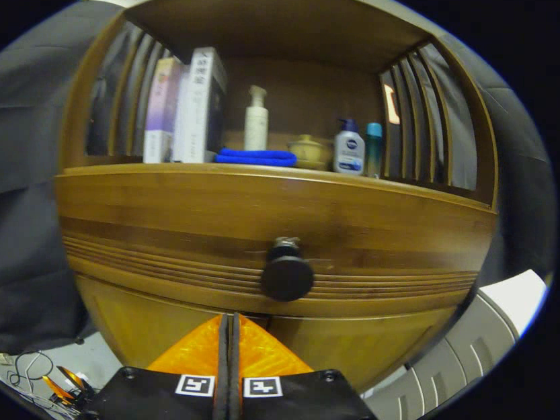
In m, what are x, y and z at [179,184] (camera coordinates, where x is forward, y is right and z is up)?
(0.159, -0.077, 0.024)

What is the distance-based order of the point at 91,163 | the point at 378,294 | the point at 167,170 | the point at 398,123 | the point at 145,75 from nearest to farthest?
the point at 167,170
the point at 378,294
the point at 91,163
the point at 145,75
the point at 398,123

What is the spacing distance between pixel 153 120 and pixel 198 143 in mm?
90

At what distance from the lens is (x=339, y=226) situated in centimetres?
16.8

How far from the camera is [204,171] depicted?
160 mm

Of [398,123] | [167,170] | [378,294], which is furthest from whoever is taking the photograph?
[398,123]

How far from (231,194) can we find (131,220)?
0.320 ft

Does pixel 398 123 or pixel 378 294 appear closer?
pixel 378 294

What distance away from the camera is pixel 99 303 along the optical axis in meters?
0.19

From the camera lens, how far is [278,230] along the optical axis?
0.549 feet

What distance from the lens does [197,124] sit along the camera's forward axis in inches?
11.99

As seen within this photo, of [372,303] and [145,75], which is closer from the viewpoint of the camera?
[372,303]

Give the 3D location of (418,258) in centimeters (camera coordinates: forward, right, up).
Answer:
(17.6, 13.6, -4.7)

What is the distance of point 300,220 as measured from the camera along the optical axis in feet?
0.55

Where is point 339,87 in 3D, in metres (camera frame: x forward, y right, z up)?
(0.480, 0.172, 0.369)

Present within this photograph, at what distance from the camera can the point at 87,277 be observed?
0.18 metres

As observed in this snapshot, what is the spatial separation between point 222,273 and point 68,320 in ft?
3.10

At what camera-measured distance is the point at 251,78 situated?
46.6 centimetres

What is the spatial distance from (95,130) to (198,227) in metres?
0.25

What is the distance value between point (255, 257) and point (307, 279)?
5.2 cm

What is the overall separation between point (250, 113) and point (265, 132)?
54mm

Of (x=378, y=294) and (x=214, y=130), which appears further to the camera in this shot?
(x=214, y=130)

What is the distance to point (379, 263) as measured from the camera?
0.575 ft
